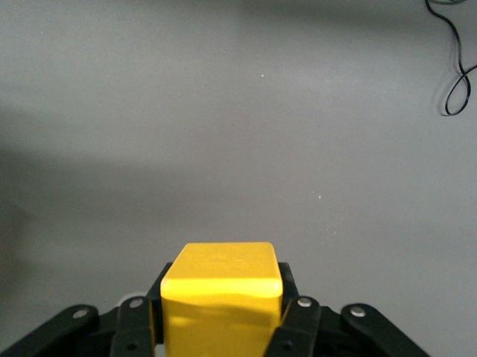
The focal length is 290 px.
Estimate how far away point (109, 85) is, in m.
0.528
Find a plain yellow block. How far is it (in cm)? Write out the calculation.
Location: (222, 288)
Edge pixels: (162, 299), (281, 299)
Span in the image = 281 - 162 = 119 px
True span ≈ 4.7 cm
Distance from the camera = focal length * true span / span in the image = 290 * 4.7 / 119 = 11.5 cm
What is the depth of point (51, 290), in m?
0.651
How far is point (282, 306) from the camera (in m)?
0.119
